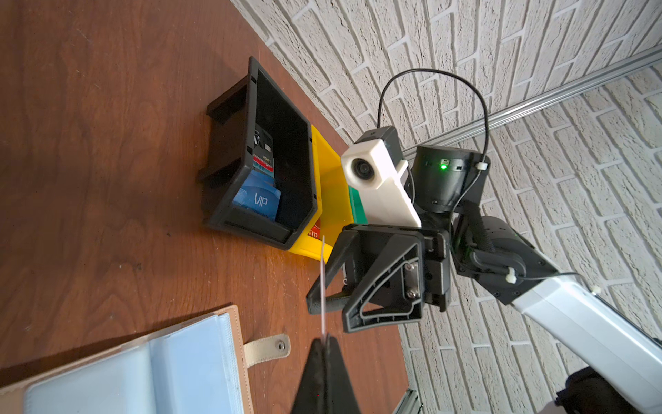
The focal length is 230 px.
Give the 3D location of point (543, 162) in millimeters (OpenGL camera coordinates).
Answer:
(668, 151, -705)

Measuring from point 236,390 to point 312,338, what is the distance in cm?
14.9

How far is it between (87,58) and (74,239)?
0.14 metres

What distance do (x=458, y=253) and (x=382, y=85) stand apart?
0.50m

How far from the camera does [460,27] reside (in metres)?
0.50

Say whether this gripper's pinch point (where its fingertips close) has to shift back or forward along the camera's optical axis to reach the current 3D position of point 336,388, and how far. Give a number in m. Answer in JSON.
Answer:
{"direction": "back", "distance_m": 0.029}

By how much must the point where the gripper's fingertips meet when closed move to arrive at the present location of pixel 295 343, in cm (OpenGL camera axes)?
(-3.9, -11.5, -22.8)

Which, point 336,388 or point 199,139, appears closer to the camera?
point 336,388

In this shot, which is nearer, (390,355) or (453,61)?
(453,61)

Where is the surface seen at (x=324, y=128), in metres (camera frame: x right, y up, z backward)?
(-0.001, 0.228, -0.652)

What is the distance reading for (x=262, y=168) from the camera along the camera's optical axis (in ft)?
1.06

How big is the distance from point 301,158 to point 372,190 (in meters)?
0.16

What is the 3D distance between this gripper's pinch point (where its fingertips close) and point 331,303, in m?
0.09

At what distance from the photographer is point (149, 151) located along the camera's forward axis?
21.6 centimetres

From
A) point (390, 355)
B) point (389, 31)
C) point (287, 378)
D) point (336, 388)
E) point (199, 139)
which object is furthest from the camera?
point (390, 355)

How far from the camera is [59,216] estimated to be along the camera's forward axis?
15.5 centimetres

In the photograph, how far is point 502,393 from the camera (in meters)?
0.63

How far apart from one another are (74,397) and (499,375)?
868 millimetres

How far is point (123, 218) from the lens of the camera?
0.611 feet

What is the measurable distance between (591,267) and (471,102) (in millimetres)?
530

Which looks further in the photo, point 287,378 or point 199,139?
point 287,378

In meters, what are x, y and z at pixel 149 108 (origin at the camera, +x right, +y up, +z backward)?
(-0.171, 0.098, -0.226)

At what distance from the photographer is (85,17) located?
0.20 metres

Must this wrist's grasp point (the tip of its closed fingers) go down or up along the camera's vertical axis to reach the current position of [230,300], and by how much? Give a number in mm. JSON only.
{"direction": "down", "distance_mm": 35}

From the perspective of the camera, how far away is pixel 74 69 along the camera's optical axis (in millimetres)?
183

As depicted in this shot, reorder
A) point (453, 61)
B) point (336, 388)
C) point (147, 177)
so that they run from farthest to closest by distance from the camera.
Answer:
point (453, 61) > point (147, 177) > point (336, 388)

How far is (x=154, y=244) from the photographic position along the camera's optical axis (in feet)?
0.66
